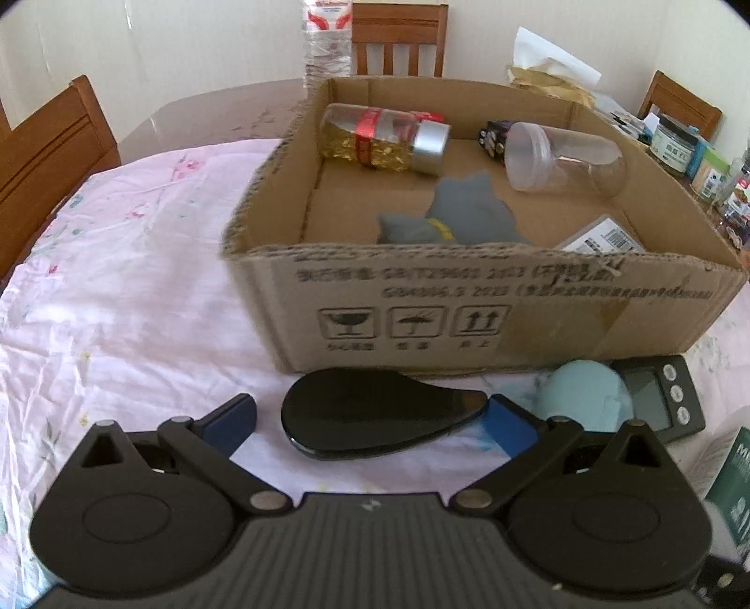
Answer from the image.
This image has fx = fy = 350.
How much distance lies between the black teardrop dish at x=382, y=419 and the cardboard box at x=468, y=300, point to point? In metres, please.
about 0.057 metres

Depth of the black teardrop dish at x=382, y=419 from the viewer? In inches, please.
about 5.2 inches

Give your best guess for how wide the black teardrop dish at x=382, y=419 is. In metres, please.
about 0.035 metres

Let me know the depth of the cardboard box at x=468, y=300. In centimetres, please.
about 11.4 centimetres

